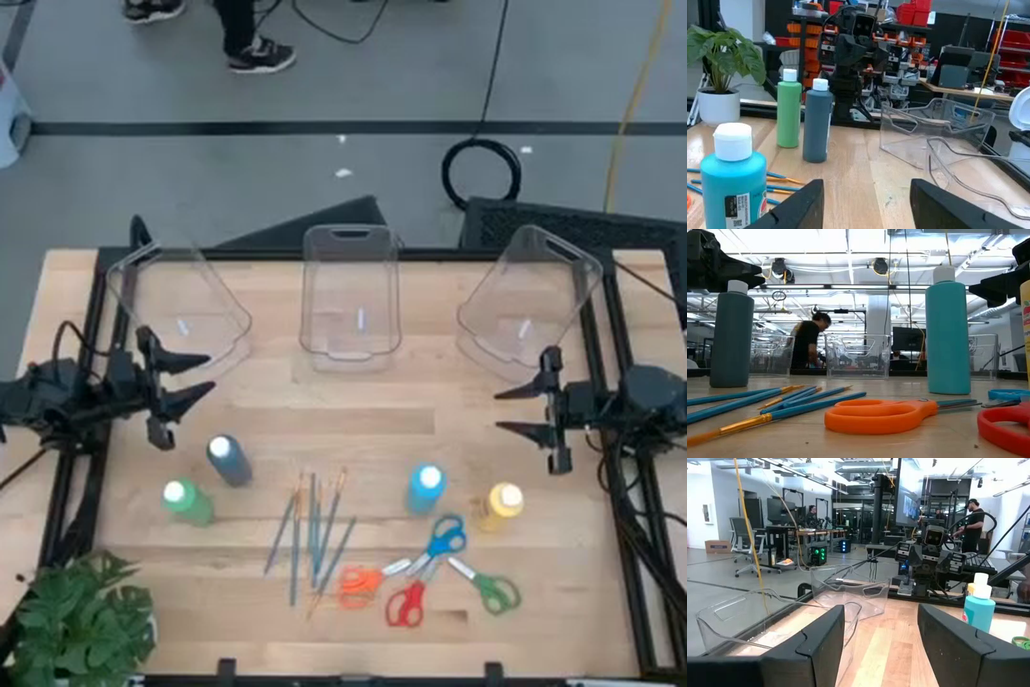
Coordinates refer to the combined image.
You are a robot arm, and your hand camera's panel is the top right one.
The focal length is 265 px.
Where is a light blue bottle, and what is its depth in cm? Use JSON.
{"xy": [733, 191], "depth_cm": 19.5}
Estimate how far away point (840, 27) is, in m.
0.595
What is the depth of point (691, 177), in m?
0.430
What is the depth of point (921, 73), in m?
2.614
